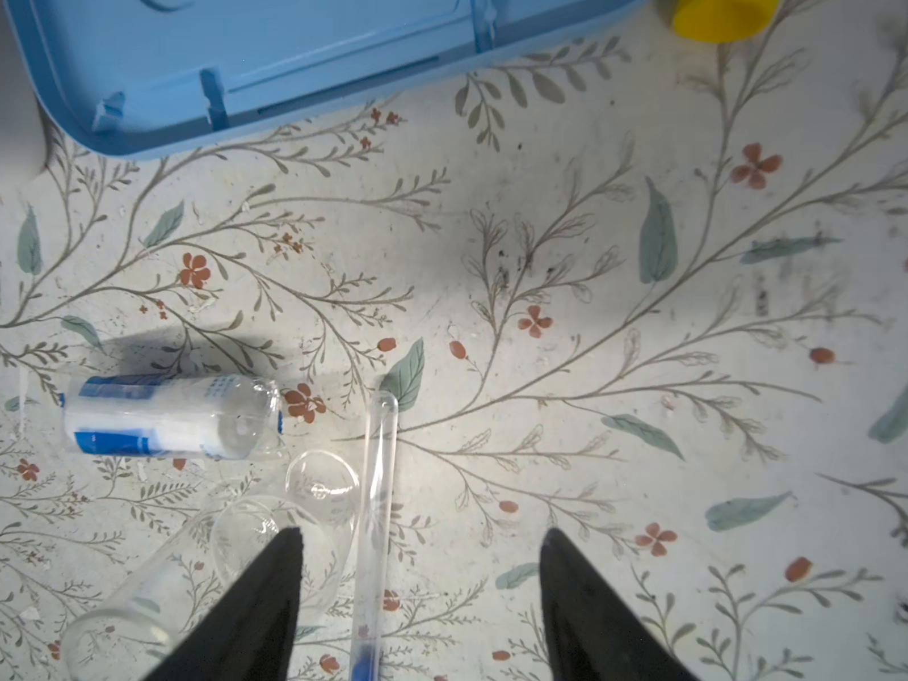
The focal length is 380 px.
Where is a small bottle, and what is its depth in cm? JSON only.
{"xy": [143, 415], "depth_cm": 15.6}
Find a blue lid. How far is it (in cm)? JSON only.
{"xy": [155, 76], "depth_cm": 15.4}
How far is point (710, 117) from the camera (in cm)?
13.0
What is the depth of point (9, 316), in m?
0.20
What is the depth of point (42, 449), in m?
0.21
